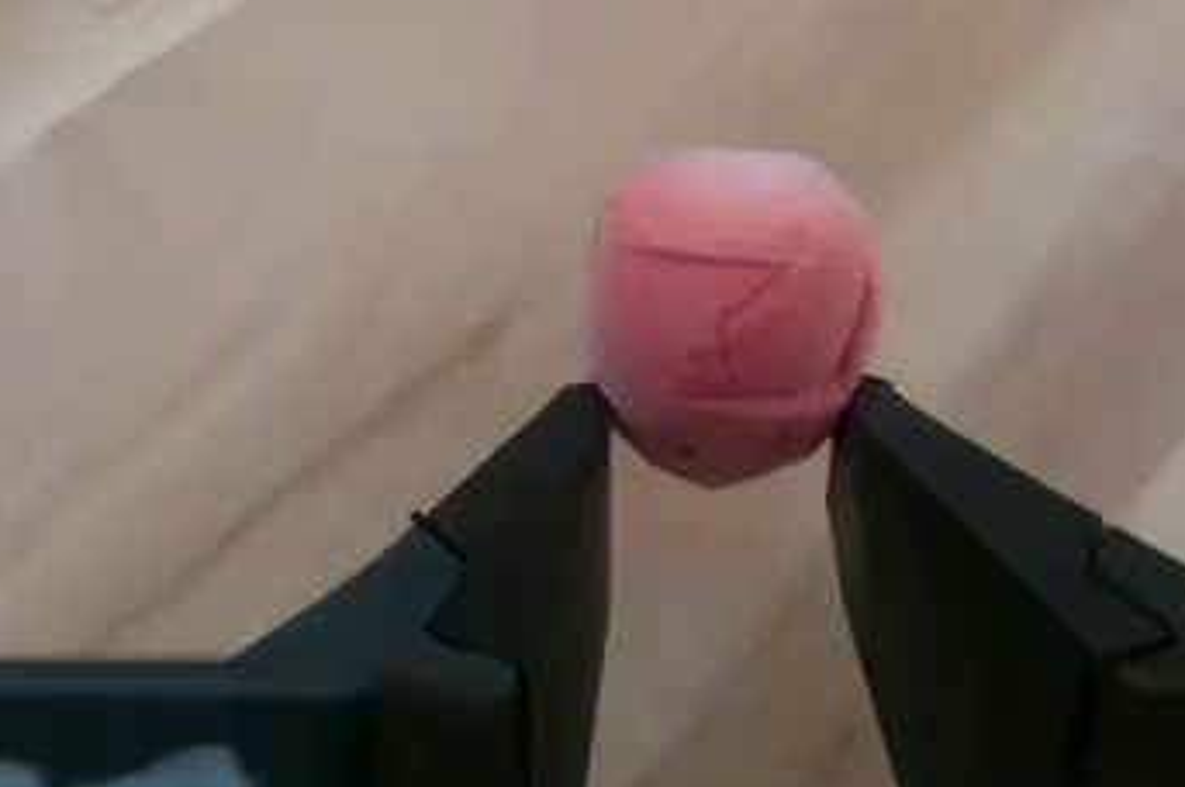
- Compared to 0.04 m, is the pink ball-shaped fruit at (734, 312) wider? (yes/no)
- No
